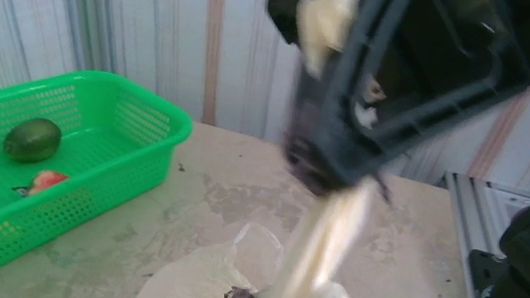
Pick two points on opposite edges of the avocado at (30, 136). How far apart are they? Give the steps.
Actual size: about 6.0 cm
Edges: (25, 121), (39, 160)
Apparent size = sqrt((39 - 25)^2 + (160 - 121)^2) = 41 px
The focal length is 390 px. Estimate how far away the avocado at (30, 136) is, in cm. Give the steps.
Distance from the camera = focal length * actual size / apparent size = 390 * 6.0 / 41 = 57.1 cm
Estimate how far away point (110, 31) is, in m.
0.770
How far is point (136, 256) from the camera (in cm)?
47.1
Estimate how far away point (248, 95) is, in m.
0.758
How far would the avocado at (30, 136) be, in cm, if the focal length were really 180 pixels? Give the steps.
Distance from the camera = focal length * actual size / apparent size = 180 * 6.0 / 41 = 26.3 cm
